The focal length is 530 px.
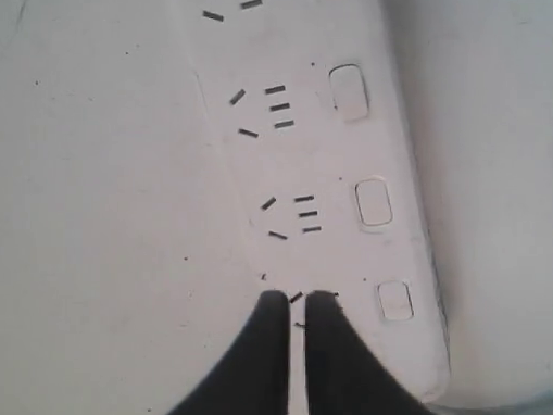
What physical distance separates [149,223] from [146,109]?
2.22 inches

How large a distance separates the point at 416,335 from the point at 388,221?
1.91 inches

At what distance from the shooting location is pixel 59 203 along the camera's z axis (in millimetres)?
271

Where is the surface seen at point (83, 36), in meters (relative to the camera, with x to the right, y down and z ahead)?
(-0.084, -0.075, 0.235)

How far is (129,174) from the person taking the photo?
0.255 m

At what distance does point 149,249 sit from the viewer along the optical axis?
26.8 centimetres

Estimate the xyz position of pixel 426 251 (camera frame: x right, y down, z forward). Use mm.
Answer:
(55, 16, 196)

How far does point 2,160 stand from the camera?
0.881 feet

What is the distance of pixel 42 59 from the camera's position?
243mm

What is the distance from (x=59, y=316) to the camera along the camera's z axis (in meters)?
0.298

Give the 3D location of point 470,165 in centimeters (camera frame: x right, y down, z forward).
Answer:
(7.7, -1.7, 21.0)

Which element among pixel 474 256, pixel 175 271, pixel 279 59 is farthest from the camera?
pixel 175 271

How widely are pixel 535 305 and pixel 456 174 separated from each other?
0.218 feet

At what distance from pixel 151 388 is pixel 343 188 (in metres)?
0.179

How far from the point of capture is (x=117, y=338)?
0.966 feet

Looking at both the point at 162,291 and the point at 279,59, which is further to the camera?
the point at 162,291

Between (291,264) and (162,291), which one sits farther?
(162,291)

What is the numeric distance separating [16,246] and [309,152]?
18.0cm

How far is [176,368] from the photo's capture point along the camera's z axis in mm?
293

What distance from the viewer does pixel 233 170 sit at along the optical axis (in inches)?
7.92

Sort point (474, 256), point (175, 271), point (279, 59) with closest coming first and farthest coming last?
point (279, 59) < point (474, 256) < point (175, 271)

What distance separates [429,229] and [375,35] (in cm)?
9.3

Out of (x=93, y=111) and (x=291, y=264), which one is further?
(x=93, y=111)
